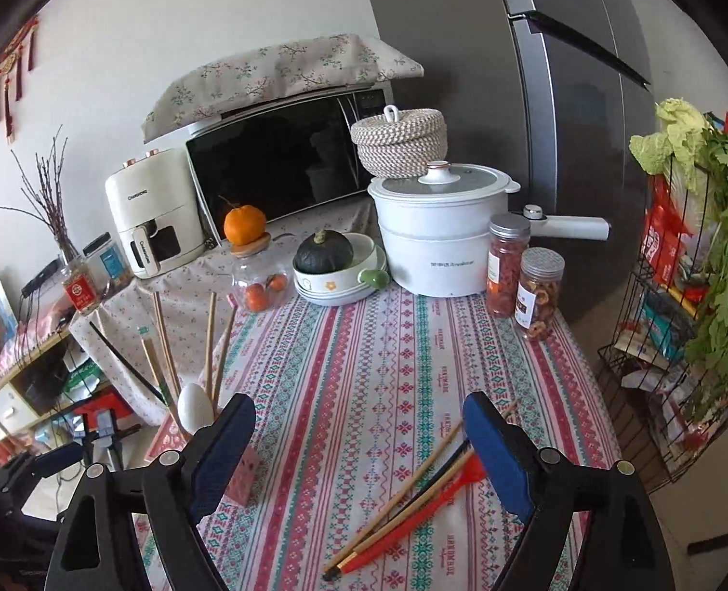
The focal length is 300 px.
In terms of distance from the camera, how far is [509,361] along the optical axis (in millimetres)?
347

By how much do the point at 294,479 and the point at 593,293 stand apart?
3.143 ft

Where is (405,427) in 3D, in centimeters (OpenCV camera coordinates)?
(4.7, 14.5, 30.4)

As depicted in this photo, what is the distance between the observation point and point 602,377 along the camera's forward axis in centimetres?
40.7

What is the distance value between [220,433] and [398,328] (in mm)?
374

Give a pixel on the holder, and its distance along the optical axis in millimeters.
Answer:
(243, 474), 256 millimeters

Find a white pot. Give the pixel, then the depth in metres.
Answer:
(436, 238), 0.401 metres

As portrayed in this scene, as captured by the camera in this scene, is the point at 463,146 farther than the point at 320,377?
Yes

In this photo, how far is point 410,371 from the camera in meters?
0.370

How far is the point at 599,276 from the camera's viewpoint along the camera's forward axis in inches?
28.20

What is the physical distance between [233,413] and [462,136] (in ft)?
2.510

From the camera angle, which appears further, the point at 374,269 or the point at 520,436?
the point at 374,269

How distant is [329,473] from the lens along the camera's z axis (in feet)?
0.886

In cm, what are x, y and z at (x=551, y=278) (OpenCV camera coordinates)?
(22.1, -2.4, 30.1)

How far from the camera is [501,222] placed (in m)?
0.351

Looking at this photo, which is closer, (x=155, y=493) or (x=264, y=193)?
(x=155, y=493)

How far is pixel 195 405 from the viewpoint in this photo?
0.210 metres

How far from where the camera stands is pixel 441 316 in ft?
1.457

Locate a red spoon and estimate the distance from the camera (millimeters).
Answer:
[424, 512], 212 millimeters

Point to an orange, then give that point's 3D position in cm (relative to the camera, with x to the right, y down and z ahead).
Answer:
(244, 225), at (-20.8, -12.5, 48.3)

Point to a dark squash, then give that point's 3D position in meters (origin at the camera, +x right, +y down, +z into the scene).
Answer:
(335, 267), at (-0.047, -0.047, 0.483)

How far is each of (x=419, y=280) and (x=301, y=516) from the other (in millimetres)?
365
